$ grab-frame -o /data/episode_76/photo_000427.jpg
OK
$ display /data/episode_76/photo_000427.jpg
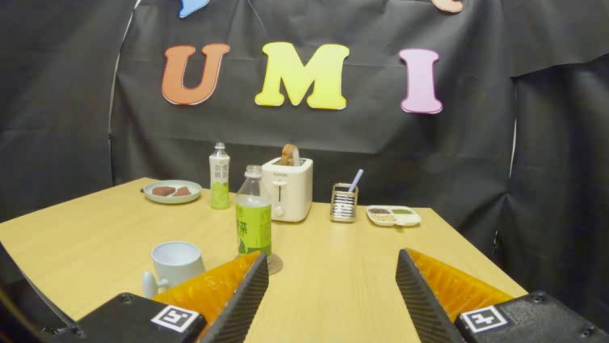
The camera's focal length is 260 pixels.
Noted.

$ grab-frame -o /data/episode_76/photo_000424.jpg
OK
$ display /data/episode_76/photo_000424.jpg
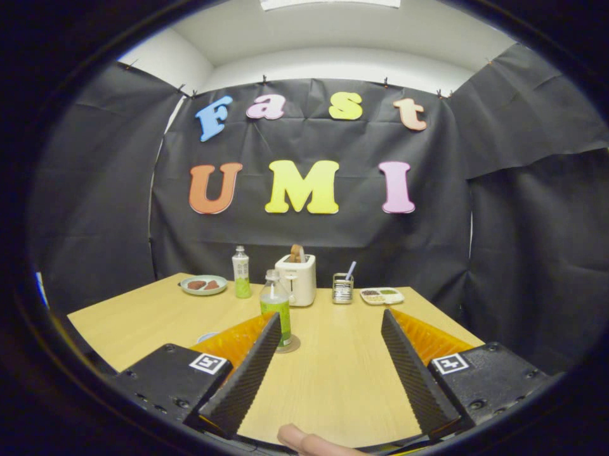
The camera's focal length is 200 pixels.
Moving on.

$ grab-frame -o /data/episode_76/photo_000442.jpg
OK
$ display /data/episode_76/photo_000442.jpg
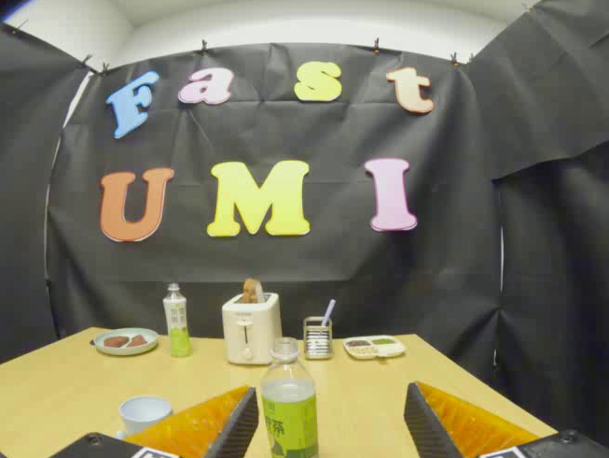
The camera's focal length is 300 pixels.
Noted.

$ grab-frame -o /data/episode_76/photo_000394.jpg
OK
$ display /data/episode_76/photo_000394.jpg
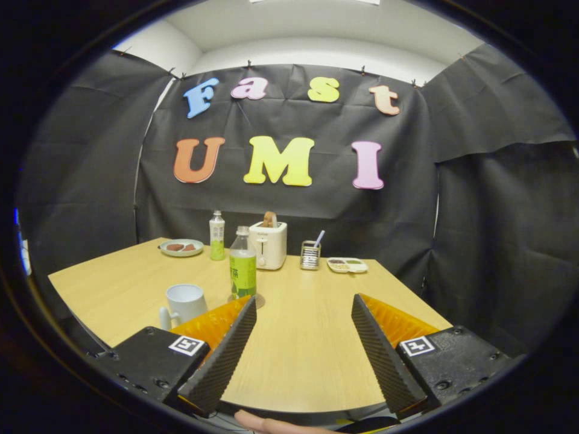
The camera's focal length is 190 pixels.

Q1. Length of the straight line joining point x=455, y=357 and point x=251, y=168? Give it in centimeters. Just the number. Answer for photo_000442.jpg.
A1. 110.3

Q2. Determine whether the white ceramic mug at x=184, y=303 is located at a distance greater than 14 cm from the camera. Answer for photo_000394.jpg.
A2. yes

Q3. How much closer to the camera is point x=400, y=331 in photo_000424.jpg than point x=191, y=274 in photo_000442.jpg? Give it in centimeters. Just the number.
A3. 89.5

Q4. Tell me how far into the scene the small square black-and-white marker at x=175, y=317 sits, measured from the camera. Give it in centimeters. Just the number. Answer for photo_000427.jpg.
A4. 7.2

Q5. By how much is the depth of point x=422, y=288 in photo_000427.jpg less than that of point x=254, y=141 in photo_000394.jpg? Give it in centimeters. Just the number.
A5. 90.1

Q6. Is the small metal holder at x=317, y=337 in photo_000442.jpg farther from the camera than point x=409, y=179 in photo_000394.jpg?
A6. no

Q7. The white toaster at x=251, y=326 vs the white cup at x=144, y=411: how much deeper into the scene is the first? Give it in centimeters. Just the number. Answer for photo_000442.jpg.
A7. 37.9

